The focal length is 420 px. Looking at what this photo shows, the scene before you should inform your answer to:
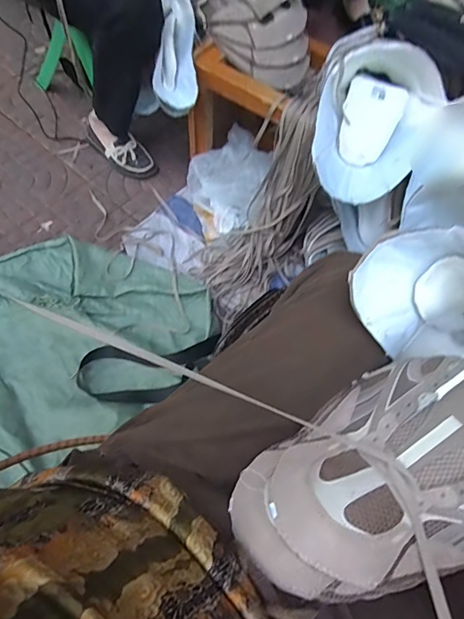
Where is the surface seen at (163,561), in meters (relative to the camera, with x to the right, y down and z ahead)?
(-0.043, 0.158, 0.263)

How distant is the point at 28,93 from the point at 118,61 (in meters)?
0.533

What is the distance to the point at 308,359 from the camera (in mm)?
390

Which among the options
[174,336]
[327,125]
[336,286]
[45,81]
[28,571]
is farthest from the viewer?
[45,81]

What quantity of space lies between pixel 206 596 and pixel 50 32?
1.350 metres

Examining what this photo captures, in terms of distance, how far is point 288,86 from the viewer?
0.854m

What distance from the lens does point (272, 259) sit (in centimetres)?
94.2

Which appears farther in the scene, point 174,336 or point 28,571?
point 174,336

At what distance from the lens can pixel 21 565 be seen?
204 mm

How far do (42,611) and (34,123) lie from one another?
1262 millimetres

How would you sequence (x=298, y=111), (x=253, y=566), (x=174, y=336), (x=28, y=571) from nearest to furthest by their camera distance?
1. (x=28, y=571)
2. (x=253, y=566)
3. (x=298, y=111)
4. (x=174, y=336)

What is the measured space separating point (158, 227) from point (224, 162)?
0.220 m

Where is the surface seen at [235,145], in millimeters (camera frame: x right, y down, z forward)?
(8, -375, 959)

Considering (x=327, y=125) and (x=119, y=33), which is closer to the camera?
(x=327, y=125)

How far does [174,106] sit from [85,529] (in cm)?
80.5

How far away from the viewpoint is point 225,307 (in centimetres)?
91.9

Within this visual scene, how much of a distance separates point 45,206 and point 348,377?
0.925 metres

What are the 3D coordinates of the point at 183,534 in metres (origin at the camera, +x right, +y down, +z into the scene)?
(-0.034, 0.156, 0.291)

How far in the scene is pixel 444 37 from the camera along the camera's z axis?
0.624 meters

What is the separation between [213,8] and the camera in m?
0.832

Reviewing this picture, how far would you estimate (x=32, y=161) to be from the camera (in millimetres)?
1098

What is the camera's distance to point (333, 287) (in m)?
0.425

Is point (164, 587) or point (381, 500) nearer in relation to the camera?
point (164, 587)
